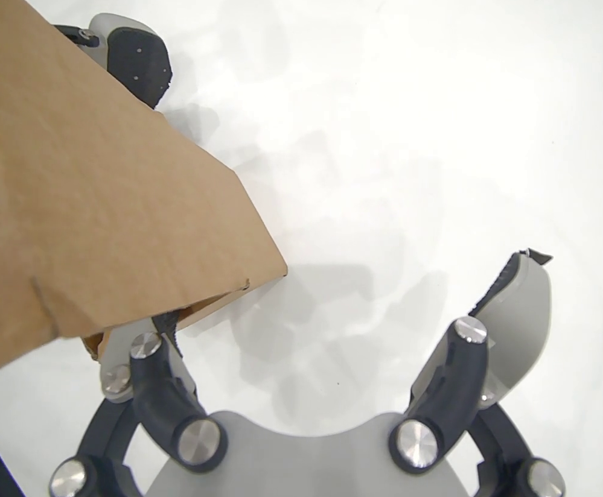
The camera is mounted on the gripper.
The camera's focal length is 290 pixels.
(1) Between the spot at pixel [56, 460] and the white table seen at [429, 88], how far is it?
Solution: around 396 millimetres
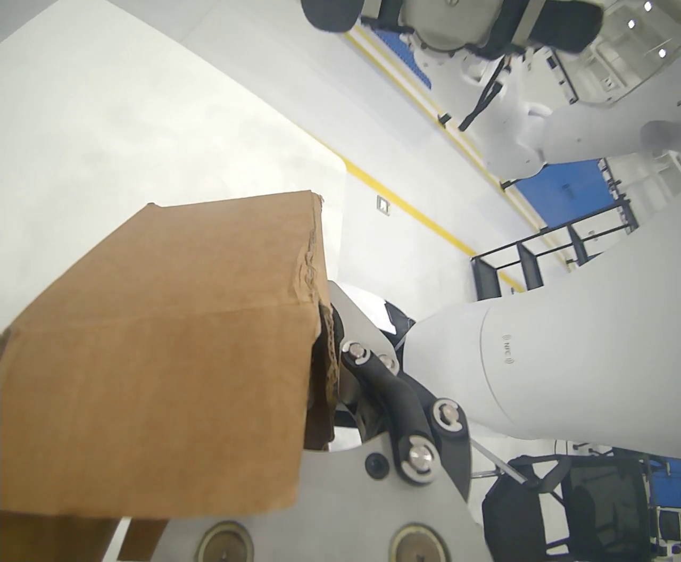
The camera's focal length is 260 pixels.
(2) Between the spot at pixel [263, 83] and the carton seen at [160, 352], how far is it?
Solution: around 1855 millimetres
